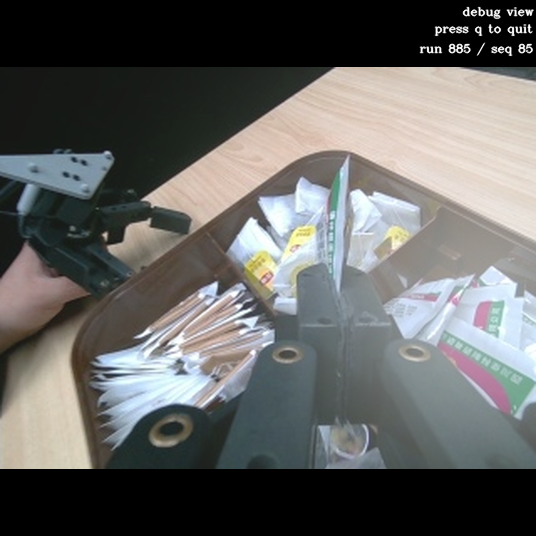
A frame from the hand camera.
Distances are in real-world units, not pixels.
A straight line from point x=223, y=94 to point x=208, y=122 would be 7.0 cm long.
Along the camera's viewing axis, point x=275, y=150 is 44.5 cm out.
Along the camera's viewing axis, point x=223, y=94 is 82.0 cm out.
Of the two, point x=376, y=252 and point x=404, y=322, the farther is point x=376, y=252.
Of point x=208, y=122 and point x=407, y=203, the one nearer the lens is point x=407, y=203.
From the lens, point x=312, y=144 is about 42.3 cm away.
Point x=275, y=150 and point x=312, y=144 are 4.8 cm apart.
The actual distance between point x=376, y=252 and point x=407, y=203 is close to 5.0 cm.
